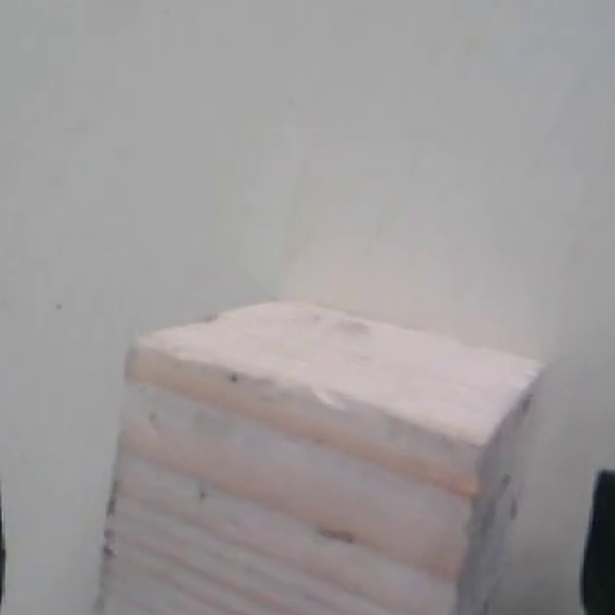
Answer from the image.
Is the large cube at (316, 504) less than 1.5 in from where the fingers end?
Yes.

